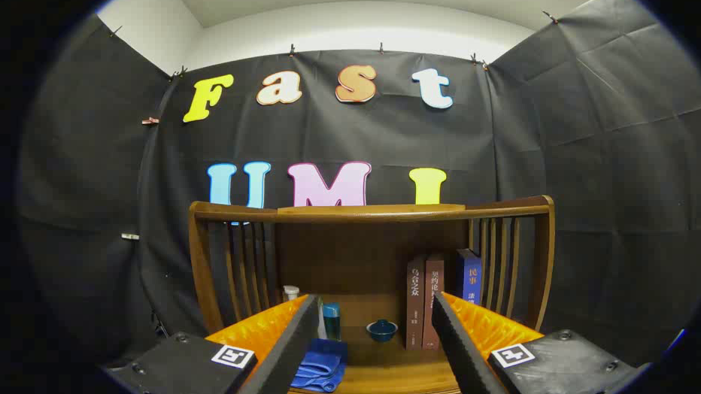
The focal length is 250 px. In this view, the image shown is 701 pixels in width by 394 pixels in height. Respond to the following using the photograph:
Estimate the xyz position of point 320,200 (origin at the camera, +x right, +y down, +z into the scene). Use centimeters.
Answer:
(-12.1, 1.5, 96.9)

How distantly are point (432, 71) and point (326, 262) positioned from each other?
111.7cm

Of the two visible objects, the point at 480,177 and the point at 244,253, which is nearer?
the point at 244,253

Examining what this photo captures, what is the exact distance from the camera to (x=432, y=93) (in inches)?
40.27

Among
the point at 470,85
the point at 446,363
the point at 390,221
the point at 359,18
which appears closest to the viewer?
the point at 390,221

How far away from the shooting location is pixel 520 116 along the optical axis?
34.91 inches

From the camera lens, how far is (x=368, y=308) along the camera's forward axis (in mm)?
620

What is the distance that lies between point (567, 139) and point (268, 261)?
1.135 m

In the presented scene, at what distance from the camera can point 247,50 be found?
1146 millimetres

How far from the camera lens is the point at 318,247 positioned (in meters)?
0.651

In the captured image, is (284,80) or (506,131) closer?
(506,131)

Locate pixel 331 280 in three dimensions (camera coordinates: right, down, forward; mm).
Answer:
(-57, 262, 638)

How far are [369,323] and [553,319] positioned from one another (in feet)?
2.413

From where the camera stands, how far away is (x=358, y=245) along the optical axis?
2.106 feet

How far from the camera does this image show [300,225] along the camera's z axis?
661 mm

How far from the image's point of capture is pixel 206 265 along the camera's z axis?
32.5cm

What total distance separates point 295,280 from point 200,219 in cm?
39.7
